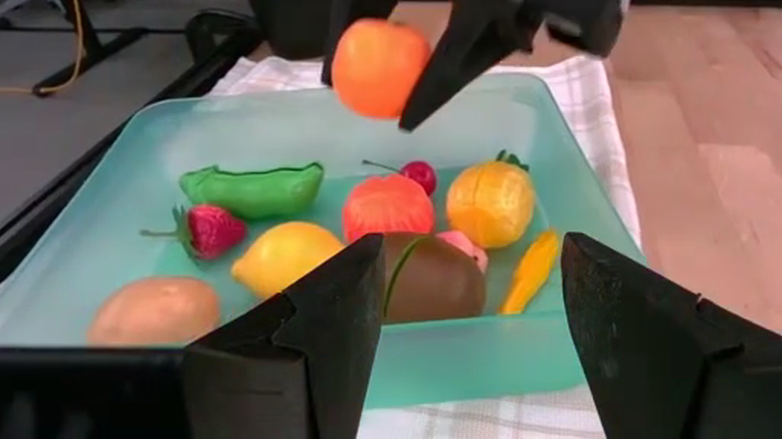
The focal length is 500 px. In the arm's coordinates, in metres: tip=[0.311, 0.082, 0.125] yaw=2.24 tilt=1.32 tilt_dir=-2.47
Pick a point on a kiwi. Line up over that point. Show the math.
Kiwi: at (435, 278)
Spot straight below the gripper: below the image
Gap right in the image ≈ -0.013 m
Gap up in the image ≈ 0.073 m
Image right, in the arm's axes = (cos(yaw), sin(yaw)) = (cos(2.24), sin(2.24)) = (-0.620, 0.784)
Image up, in the arm's axes = (-sin(yaw), cos(yaw)) = (-0.784, -0.620)
Move = gap right * image right + gap up * image up = -0.013 * (-0.620, 0.784) + 0.073 * (-0.784, -0.620) = (-0.049, -0.055) m
Target = tip + move = (0.311, 0.082) + (-0.049, -0.055) = (0.262, 0.027) m
Length of the move = sqrt((-0.049)^2 + (-0.055)^2) = 0.074 m
Lined up to begin with (within 0.02 m)? 0.074 >= 0.02, so no
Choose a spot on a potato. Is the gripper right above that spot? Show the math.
Potato: at (153, 313)
Spot straight below the gripper: below the image
Gap right in the image ≈ -0.136 m
Gap up in the image ≈ 0.062 m
Image right, in the arm's axes = (cos(yaw), sin(yaw)) = (cos(2.24), sin(2.24)) = (-0.620, 0.784)
Image up, in the arm's axes = (-sin(yaw), cos(yaw)) = (-0.784, -0.620)
Move = gap right * image right + gap up * image up = -0.136 * (-0.620, 0.784) + 0.062 * (-0.784, -0.620) = (0.036, -0.145) m
Target = tip + move = (0.311, 0.082) + (0.036, -0.145) = (0.347, -0.063) m
Length of the move = sqrt(0.036^2 + (-0.145)^2) = 0.149 m
Lined up (within 0.02 m)? 0.149 >= 0.02, so no
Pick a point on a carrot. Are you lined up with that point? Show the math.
Carrot: at (528, 270)
Spot straight below the gripper: below the image
Gap right in the image ≈ 0.034 m
Gap up in the image ≈ 0.103 m
Image right, in the arm's axes = (cos(yaw), sin(yaw)) = (cos(2.24), sin(2.24)) = (-0.620, 0.784)
Image up, in the arm's axes = (-sin(yaw), cos(yaw)) = (-0.784, -0.620)
Move = gap right * image right + gap up * image up = 0.034 * (-0.620, 0.784) + 0.103 * (-0.784, -0.620) = (-0.102, -0.037) m
Target = tip + move = (0.311, 0.082) + (-0.102, -0.037) = (0.209, 0.045) m
Length of the move = sqrt((-0.102)^2 + (-0.037)^2) = 0.109 m
Lined up (within 0.02 m)? 0.109 >= 0.02, so no
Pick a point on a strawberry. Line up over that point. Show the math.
Strawberry: at (209, 229)
Spot straight below the gripper: below the image
Gap right in the image ≈ -0.140 m
Gap up in the image ≈ 0.130 m
Image right, in the arm's axes = (cos(yaw), sin(yaw)) = (cos(2.24), sin(2.24)) = (-0.620, 0.784)
Image up, in the arm's axes = (-sin(yaw), cos(yaw)) = (-0.784, -0.620)
Move = gap right * image right + gap up * image up = -0.140 * (-0.620, 0.784) + 0.130 * (-0.784, -0.620) = (-0.015, -0.190) m
Target = tip + move = (0.311, 0.082) + (-0.015, -0.190) = (0.296, -0.108) m
Length of the move = sqrt((-0.015)^2 + (-0.190)^2) = 0.191 m
Lined up to begin with (within 0.02 m)? 0.191 >= 0.02, so no
